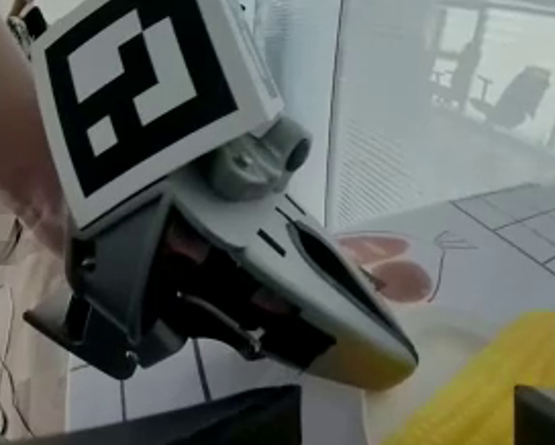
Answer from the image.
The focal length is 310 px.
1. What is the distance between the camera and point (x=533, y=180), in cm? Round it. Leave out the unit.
40
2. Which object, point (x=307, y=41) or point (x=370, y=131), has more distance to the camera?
point (x=307, y=41)
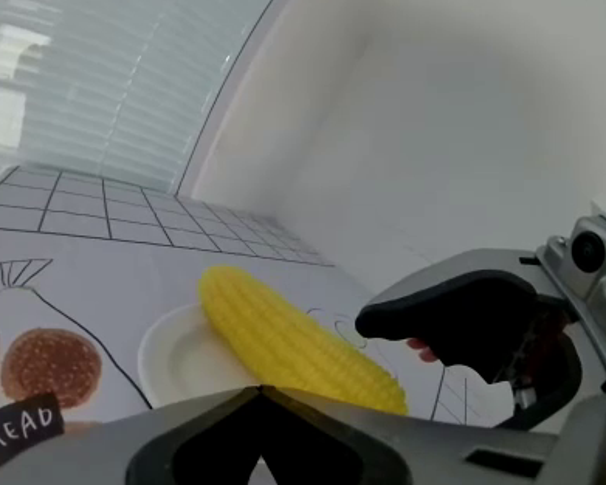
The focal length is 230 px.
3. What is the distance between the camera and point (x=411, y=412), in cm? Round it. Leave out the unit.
19
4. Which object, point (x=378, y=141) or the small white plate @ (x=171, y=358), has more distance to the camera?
point (x=378, y=141)
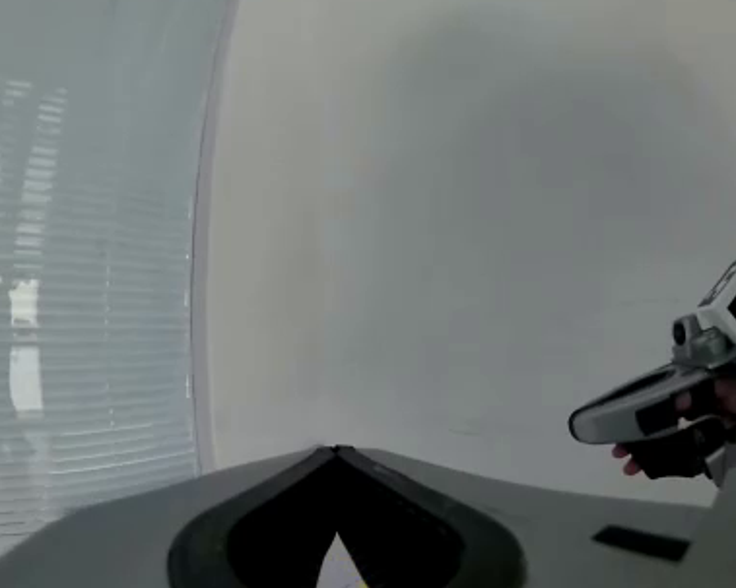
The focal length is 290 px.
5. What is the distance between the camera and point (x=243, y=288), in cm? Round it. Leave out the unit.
57
